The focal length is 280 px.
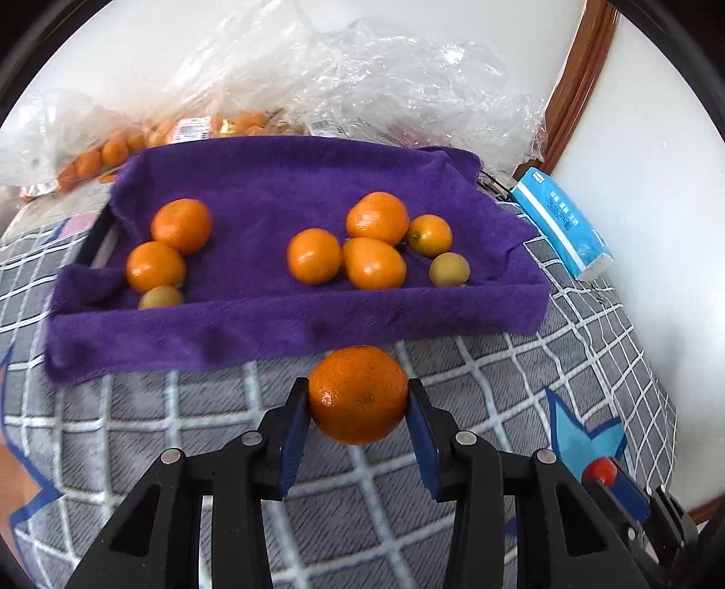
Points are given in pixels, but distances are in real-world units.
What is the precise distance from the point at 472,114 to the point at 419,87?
72 millimetres

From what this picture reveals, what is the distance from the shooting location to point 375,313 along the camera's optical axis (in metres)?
0.133

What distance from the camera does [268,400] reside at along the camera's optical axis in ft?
0.411

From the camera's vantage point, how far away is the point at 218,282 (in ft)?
0.492

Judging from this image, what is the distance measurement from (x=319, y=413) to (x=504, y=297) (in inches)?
5.17

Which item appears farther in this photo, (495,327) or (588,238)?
(588,238)

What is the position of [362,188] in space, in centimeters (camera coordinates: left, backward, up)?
(-0.4, -24.5, 12.0)

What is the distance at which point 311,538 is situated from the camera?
89 mm

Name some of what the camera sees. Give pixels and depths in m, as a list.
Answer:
- mandarin (358, 394): 0.097 m
- purple towel (281, 181): 0.226 m

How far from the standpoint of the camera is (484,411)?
0.145 metres

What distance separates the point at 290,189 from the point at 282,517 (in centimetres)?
23.6

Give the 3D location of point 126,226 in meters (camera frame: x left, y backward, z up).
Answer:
(0.161, -0.136, 0.061)

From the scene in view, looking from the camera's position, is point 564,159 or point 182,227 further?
point 564,159

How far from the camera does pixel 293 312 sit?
118mm

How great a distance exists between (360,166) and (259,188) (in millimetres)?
110

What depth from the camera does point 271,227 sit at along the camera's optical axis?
0.616ft

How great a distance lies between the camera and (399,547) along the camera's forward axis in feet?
0.301

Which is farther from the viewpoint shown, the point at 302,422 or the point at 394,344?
the point at 394,344
